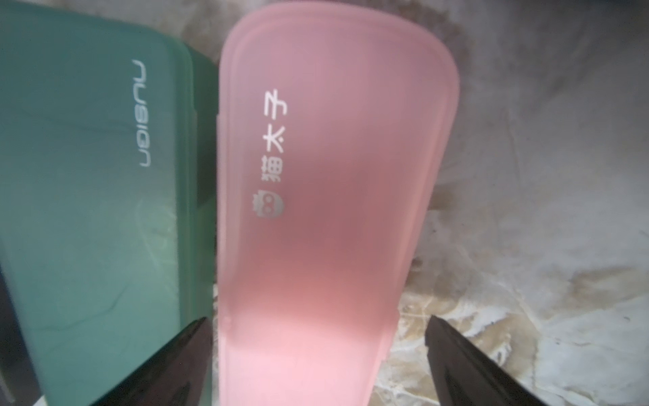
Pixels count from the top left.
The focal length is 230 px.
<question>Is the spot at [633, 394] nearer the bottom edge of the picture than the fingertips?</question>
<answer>Yes.</answer>
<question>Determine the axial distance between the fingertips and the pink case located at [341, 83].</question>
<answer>Still 0.012 meters.</answer>
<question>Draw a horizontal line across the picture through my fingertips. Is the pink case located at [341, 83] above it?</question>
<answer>Yes.</answer>
